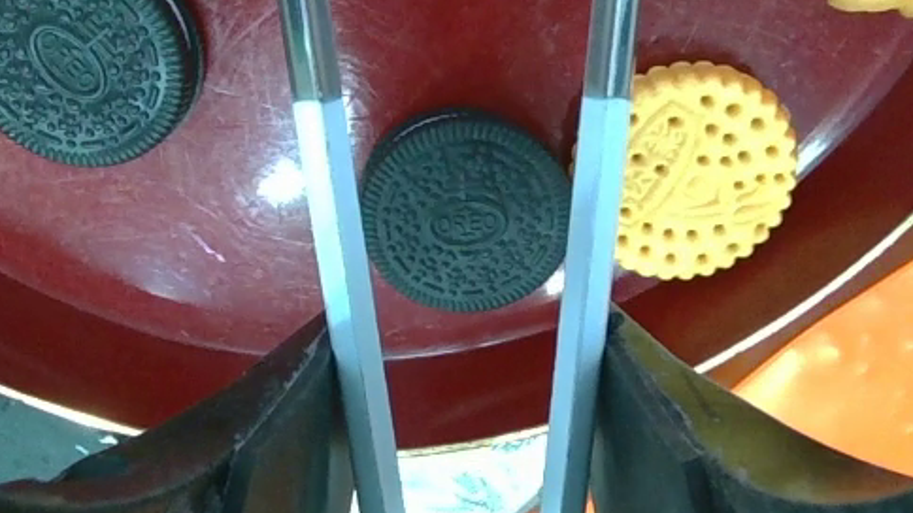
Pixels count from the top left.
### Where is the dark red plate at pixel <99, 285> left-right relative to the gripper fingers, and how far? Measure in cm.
Left by 8.8 cm.

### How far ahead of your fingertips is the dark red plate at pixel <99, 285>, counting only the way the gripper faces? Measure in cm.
2.8 cm.

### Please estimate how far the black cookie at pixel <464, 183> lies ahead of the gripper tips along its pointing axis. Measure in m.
0.033 m.

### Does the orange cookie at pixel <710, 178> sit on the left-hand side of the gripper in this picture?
No.

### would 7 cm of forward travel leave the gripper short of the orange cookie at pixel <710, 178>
No.

